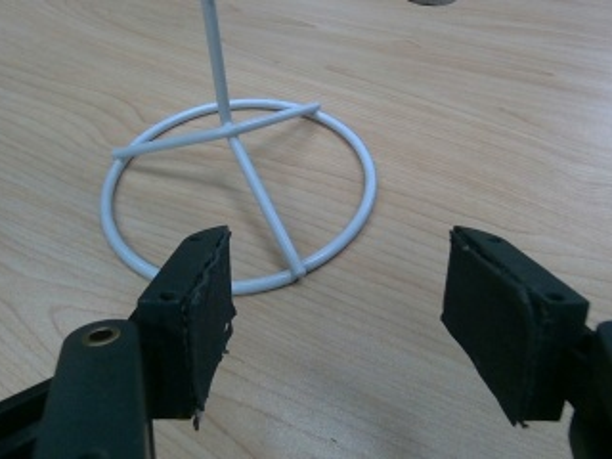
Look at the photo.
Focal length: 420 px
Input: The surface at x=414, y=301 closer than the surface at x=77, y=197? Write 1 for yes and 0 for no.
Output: 1
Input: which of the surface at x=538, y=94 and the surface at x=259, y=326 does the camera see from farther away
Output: The surface at x=538, y=94
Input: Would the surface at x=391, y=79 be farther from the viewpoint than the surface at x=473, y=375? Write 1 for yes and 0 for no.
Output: 1
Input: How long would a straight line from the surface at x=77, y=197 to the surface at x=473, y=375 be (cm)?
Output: Approximately 19.6cm
